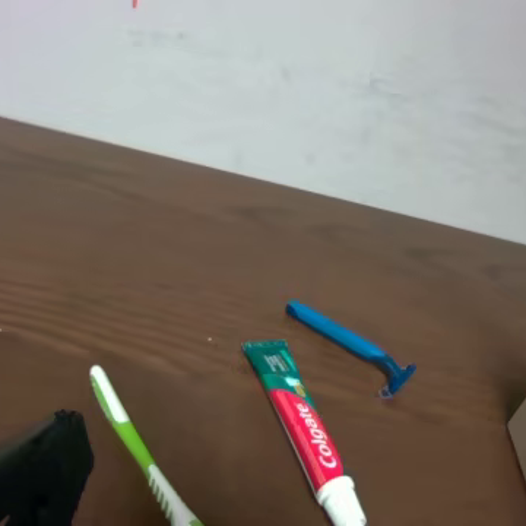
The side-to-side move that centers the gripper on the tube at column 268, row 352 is 2.4 centimetres to the left.
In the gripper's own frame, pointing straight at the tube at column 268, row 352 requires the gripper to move down.
